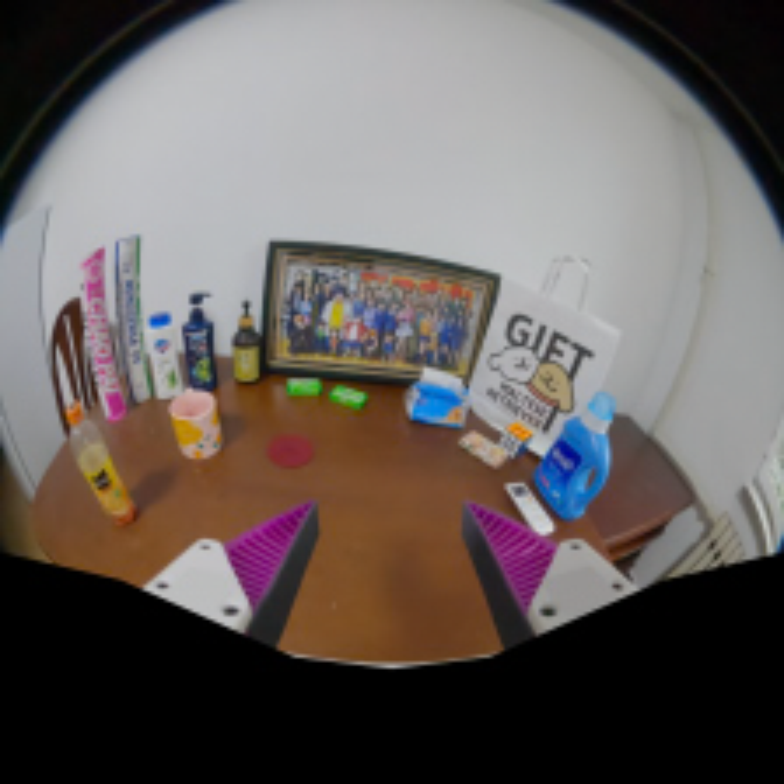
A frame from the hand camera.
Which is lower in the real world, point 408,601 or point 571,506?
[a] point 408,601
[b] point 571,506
a
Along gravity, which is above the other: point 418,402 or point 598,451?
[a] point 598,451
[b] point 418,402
a
